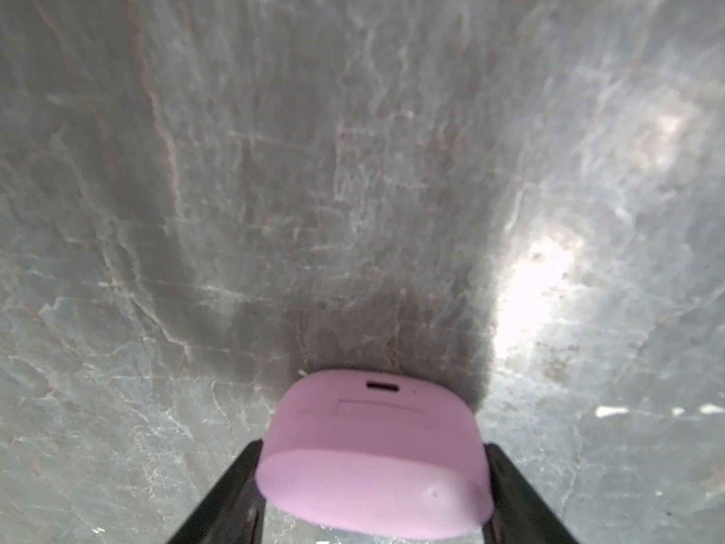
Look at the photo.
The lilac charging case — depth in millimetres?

Around 72 millimetres.

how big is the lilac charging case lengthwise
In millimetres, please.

Around 54 millimetres.

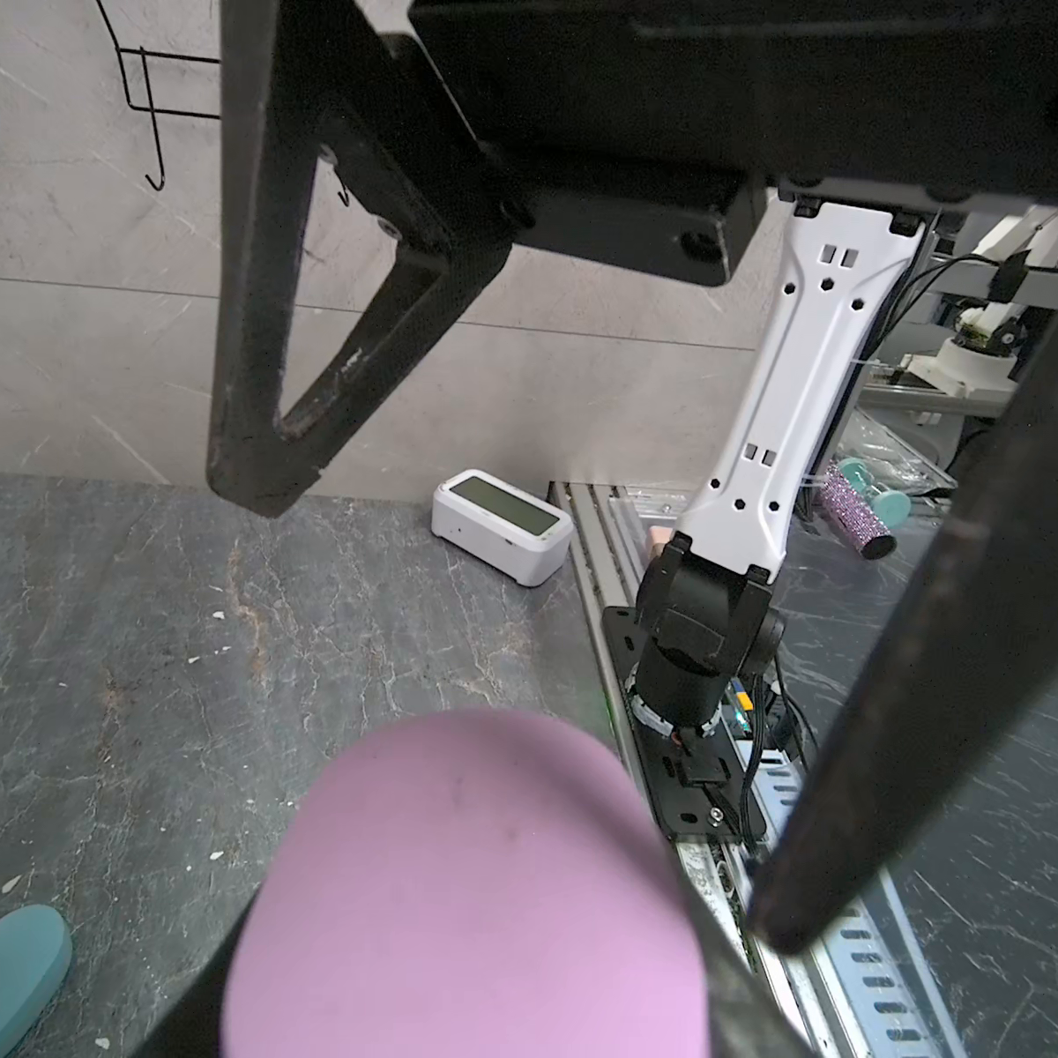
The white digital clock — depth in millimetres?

Around 567 millimetres.

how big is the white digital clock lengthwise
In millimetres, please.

Around 144 millimetres.

